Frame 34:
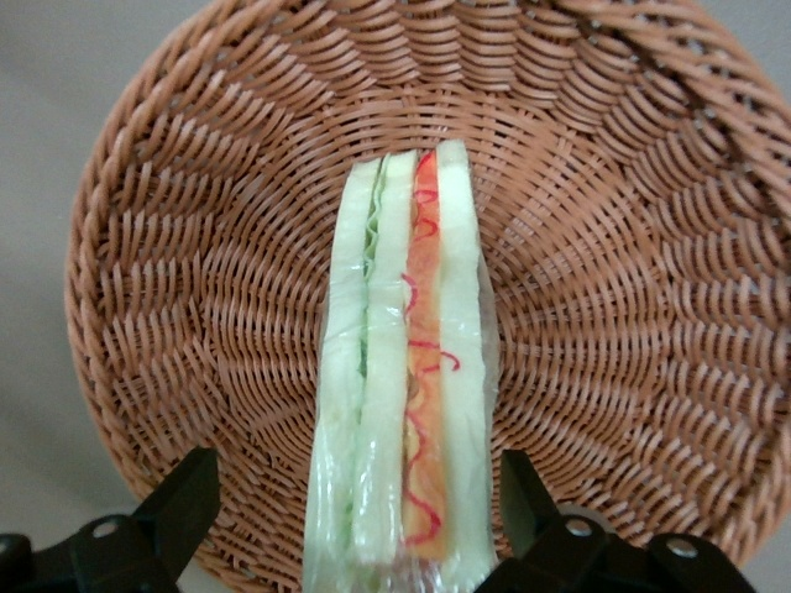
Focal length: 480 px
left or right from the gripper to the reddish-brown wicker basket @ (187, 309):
left
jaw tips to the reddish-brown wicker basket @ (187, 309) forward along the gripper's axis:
78 mm
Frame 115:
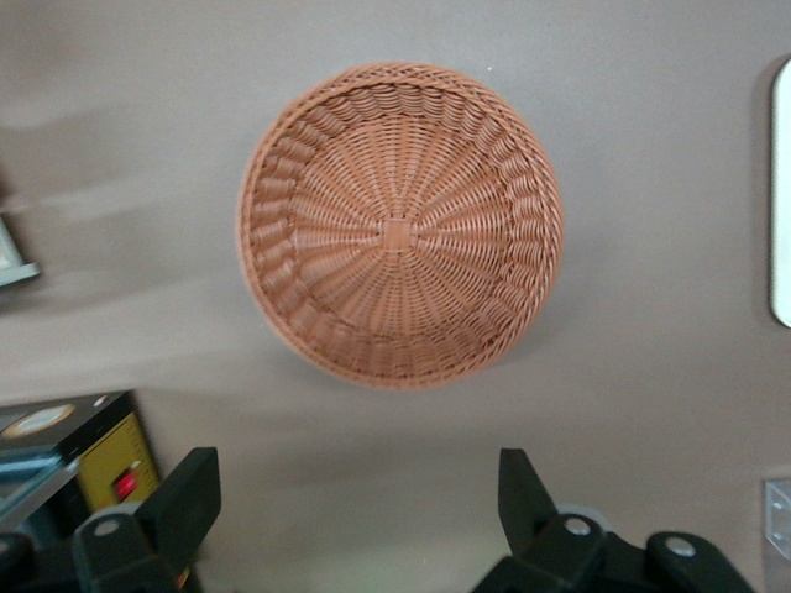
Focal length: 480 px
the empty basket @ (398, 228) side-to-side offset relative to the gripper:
right 14 mm
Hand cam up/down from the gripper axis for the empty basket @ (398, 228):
up
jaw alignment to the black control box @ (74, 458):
left 292 mm, then down 140 mm
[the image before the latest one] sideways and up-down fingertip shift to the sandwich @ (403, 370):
right 13 mm, then up 38 mm
